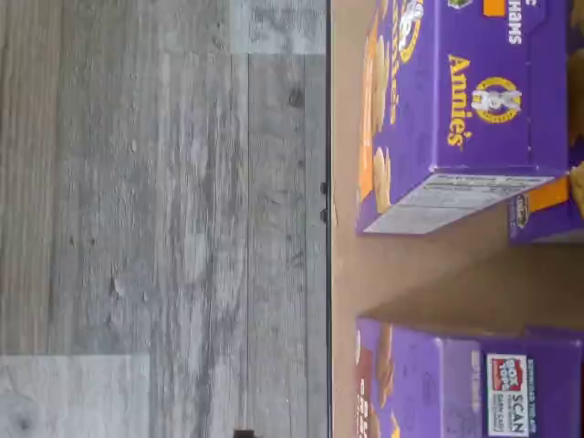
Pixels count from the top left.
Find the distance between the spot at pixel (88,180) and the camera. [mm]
449 millimeters
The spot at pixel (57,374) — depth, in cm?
43.4 centimeters
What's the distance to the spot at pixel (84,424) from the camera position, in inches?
16.9 inches
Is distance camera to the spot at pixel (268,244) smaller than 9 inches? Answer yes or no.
no
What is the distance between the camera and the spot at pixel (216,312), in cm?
44.0 centimeters
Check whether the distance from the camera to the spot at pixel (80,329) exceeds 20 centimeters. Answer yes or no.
yes
